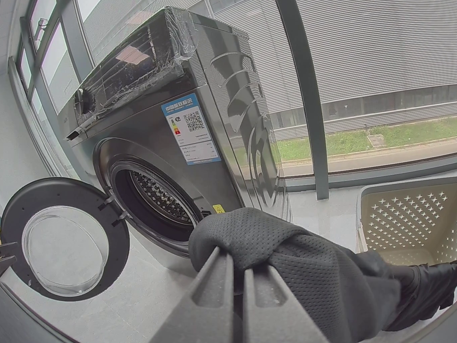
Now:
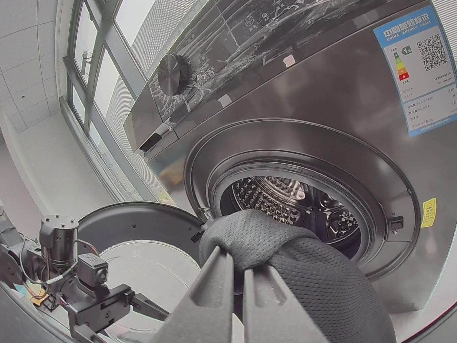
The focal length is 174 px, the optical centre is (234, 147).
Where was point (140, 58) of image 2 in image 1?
[90, 36]
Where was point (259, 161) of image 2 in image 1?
[128, 161]
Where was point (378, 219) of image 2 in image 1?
[195, 210]
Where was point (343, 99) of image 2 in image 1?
[153, 139]
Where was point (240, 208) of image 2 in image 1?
[136, 189]
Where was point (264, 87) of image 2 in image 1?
[121, 123]
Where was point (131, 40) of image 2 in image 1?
[85, 16]
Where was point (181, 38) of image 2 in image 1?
[87, 79]
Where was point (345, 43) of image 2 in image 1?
[150, 110]
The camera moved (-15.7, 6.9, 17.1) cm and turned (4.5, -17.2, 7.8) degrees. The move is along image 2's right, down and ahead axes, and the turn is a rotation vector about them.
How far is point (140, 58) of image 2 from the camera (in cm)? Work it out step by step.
Match in image 1: (90, 36)
Lens distortion: too large to triangulate
Estimated depth ≈ 124.6 cm
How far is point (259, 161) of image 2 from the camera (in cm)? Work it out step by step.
Match in image 1: (128, 161)
Lens distortion: too large to triangulate
Estimated depth ≈ 25.4 cm
